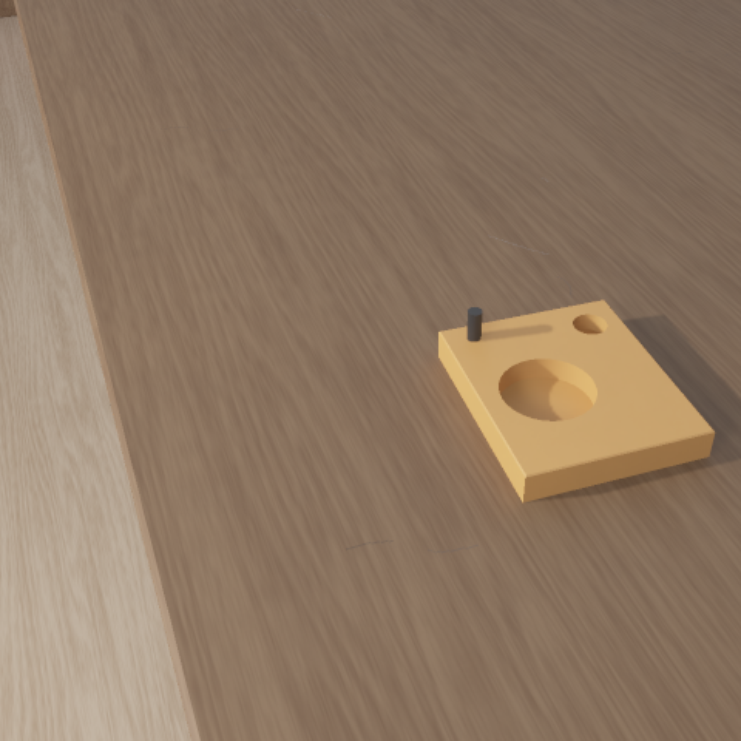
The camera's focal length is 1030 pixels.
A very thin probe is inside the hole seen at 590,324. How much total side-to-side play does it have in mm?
13 mm.

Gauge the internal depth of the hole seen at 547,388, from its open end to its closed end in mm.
8 mm.

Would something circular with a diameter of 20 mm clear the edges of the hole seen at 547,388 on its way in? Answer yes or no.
Yes.

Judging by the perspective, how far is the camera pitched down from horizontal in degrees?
38°.

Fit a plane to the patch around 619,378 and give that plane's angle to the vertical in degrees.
90°.

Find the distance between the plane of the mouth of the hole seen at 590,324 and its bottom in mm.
7 mm.

